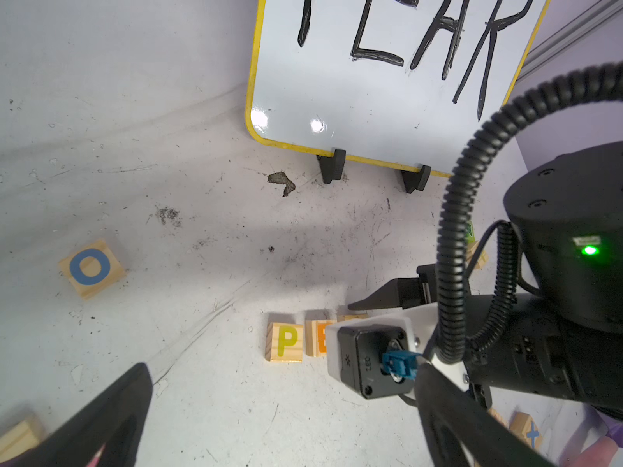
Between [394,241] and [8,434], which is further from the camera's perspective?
[394,241]

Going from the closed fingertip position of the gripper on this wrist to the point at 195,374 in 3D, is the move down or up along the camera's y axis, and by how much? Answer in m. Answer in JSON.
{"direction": "down", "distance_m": 0.055}

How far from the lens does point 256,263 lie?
24.9cm

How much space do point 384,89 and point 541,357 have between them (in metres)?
0.260

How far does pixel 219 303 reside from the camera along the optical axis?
0.731 ft

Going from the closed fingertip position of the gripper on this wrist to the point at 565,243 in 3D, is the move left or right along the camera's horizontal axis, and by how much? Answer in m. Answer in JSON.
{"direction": "right", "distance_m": 0.115}

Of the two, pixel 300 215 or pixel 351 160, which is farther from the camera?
pixel 351 160

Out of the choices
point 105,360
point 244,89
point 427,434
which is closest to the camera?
point 427,434

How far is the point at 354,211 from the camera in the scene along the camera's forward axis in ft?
1.079

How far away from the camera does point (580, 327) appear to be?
0.147 metres

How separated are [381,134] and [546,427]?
43.9 cm

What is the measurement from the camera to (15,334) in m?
0.154

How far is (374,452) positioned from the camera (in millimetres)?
260

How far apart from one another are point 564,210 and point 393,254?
224 mm

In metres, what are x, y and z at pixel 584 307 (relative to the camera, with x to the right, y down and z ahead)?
(0.125, 0.032, 0.135)

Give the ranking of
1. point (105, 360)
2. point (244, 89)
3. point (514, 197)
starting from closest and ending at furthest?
point (514, 197)
point (105, 360)
point (244, 89)

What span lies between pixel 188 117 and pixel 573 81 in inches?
10.64

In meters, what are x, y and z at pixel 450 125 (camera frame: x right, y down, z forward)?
(0.179, -0.132, 0.359)

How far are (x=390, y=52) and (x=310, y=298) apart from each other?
25.6 cm

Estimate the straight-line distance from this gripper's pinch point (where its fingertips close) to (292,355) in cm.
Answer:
14.2

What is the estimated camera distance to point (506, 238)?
5.94 inches

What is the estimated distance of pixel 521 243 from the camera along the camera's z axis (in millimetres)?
145

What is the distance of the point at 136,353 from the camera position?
0.604 feet

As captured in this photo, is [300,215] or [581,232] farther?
[300,215]

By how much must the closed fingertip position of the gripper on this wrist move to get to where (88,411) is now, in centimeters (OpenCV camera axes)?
(-5.1, -0.4, -3.0)

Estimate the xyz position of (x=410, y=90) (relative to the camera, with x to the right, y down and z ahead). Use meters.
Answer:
(0.112, -0.155, 0.313)

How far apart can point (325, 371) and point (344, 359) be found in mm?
117
